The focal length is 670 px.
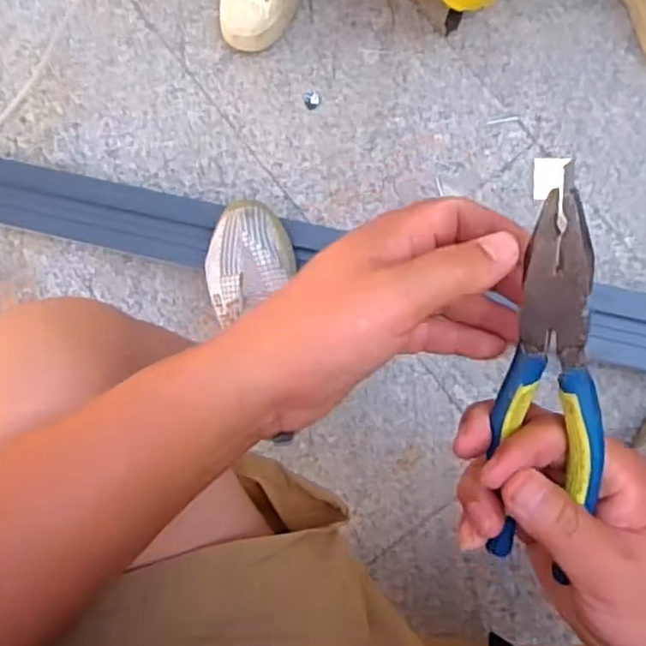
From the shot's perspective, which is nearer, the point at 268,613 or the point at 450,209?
the point at 450,209

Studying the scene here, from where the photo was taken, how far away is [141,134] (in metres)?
0.944

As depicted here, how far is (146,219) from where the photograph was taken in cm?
90.7

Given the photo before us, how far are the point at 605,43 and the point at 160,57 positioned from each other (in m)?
0.599

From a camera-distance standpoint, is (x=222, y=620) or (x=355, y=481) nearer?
(x=222, y=620)

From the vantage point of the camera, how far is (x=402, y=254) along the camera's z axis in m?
0.313

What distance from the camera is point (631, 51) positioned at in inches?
34.40

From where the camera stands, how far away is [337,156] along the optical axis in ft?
2.986

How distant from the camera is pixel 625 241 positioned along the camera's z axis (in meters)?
0.860

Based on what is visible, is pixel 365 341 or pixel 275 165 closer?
pixel 365 341

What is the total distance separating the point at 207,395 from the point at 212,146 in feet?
2.299

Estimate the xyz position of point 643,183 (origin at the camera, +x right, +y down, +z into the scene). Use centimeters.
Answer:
(40.9, -17.8, 86.1)

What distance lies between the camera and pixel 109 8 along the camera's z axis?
96.1 centimetres

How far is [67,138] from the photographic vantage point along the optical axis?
37.54 inches

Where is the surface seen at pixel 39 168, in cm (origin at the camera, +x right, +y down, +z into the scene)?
(-40.0, -21.8, 95.2)

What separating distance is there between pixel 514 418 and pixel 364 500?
1.886 feet

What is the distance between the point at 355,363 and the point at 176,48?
79.8 centimetres

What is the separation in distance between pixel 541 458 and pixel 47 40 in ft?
3.066

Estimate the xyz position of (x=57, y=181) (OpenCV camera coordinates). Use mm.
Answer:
(-369, -197, 937)

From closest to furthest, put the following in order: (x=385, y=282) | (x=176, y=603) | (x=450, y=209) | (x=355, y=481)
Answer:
(x=385, y=282), (x=450, y=209), (x=176, y=603), (x=355, y=481)

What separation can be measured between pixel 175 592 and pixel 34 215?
2.191ft

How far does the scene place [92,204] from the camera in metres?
0.915

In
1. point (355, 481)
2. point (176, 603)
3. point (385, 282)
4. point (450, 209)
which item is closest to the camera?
point (385, 282)
